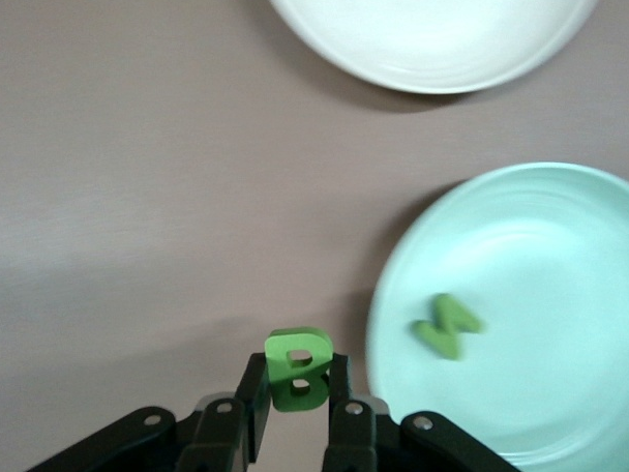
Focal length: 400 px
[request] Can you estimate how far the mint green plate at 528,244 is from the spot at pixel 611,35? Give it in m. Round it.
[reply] 0.14
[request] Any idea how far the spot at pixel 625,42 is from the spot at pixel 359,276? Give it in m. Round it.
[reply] 0.22
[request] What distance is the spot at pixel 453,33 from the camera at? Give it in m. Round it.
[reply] 0.23
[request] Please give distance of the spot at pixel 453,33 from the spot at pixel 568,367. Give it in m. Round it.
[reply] 0.21
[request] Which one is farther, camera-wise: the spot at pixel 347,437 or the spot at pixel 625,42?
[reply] spot at pixel 625,42
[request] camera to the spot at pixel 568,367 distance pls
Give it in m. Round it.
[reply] 0.24
